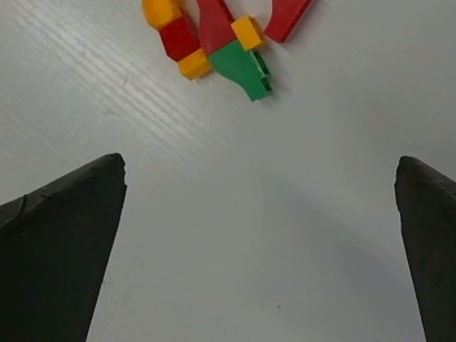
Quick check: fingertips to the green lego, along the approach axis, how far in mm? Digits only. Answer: 98
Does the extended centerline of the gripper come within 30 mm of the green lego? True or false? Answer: false
